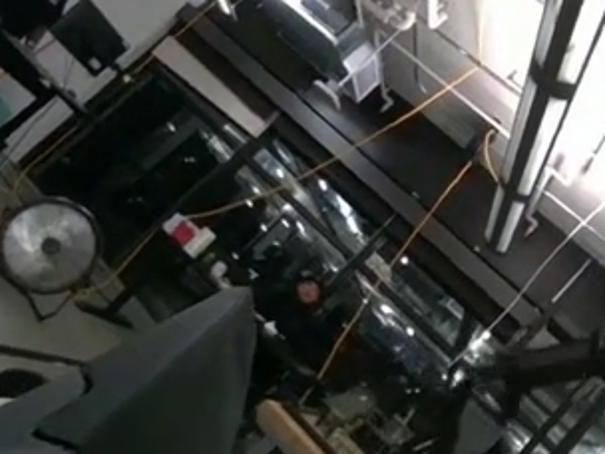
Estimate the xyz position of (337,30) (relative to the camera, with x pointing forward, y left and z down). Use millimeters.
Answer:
(4707, -265, -1441)

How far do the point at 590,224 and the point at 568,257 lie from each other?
46.8 centimetres

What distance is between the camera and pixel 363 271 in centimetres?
487.3

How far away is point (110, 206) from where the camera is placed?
17.649 feet

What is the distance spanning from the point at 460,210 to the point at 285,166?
1468mm

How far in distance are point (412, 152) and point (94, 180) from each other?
2567 millimetres

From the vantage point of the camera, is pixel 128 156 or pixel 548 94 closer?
pixel 548 94

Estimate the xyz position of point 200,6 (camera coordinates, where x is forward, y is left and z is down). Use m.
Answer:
(5.824, 0.885, -1.948)

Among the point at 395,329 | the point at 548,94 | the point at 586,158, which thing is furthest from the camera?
the point at 395,329

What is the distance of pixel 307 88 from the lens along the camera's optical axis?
550.3 cm

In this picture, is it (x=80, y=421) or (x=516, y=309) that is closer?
(x=80, y=421)

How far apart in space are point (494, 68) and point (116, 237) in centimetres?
316.6

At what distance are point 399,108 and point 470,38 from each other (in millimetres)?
1429

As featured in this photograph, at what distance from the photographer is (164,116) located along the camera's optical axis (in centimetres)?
551.0

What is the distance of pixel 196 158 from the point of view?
5417 millimetres

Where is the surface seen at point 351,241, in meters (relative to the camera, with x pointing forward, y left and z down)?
(5.016, -0.393, 0.114)

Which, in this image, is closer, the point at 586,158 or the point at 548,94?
the point at 548,94

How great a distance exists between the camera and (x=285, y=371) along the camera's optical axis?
455.9 cm

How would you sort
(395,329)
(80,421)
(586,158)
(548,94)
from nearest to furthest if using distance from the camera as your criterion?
(80,421), (548,94), (586,158), (395,329)

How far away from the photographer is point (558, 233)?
15.817 feet

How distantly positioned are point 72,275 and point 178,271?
4.394ft

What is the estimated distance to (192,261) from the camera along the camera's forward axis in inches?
194.58

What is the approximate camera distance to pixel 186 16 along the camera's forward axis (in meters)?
5.812
